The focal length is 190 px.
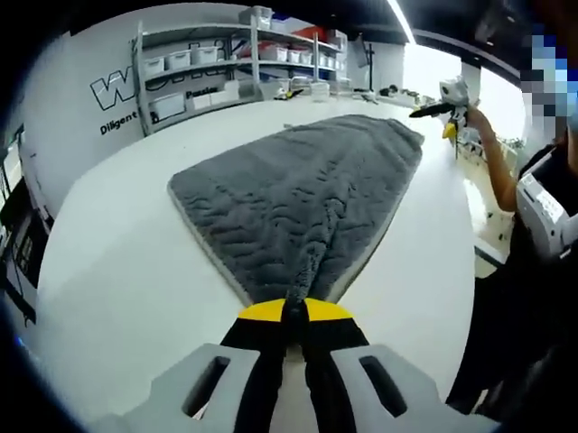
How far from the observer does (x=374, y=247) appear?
158 mm

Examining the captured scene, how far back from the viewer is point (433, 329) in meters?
0.093

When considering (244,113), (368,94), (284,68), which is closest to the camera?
(244,113)

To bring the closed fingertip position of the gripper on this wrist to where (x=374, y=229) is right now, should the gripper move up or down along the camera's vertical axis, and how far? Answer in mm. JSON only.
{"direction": "up", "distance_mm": 37}

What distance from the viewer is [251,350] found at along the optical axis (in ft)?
0.206

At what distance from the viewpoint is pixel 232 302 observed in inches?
4.87

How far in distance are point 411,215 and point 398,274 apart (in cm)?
9.1

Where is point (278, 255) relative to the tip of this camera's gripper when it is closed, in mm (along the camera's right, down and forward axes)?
(-9, -20, 23)

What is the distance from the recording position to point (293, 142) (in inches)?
13.09

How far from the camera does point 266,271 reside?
13.8cm

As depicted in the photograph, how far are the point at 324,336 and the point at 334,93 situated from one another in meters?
1.477

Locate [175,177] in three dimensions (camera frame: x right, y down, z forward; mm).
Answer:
(-194, -64, 270)

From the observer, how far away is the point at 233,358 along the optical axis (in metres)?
0.058

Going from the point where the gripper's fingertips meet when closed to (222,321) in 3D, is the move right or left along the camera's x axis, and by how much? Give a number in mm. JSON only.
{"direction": "left", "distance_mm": 46}

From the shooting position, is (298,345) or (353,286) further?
(353,286)

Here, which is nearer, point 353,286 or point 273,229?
point 353,286

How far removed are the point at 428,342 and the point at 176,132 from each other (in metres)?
0.897

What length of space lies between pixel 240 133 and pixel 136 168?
0.294m

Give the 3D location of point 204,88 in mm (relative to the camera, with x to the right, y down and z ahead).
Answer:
(-1304, -1878, 2144)

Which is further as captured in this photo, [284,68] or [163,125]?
[284,68]

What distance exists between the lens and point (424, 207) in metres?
0.204

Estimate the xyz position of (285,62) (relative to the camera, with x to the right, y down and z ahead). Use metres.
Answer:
(-0.115, -2.456, 2.340)

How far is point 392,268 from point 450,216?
140 mm

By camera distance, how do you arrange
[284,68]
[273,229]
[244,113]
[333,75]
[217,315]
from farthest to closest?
1. [333,75]
2. [284,68]
3. [244,113]
4. [273,229]
5. [217,315]

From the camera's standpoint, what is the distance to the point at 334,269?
0.445 ft

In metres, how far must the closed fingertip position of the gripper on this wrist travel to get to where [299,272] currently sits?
0.015

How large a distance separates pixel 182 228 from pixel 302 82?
1.514 metres
